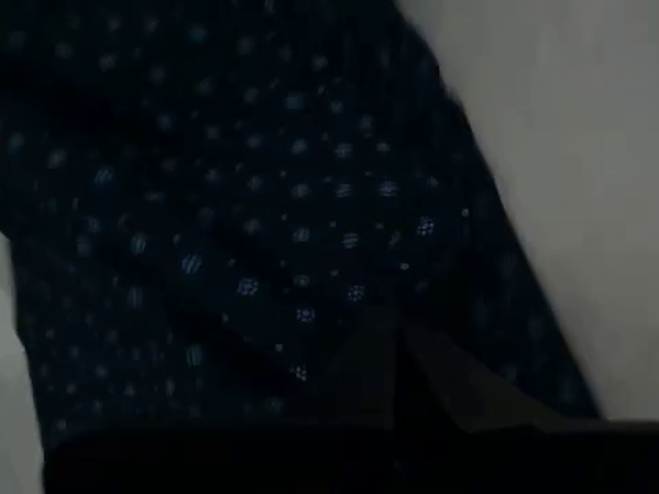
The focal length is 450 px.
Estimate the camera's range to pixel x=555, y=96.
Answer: 0.142 metres
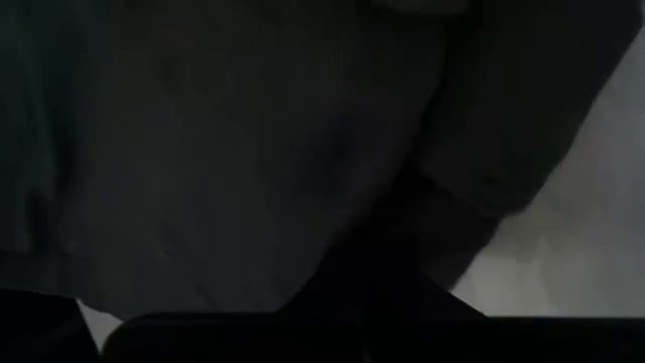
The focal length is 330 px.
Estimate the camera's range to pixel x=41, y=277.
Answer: 0.209 metres
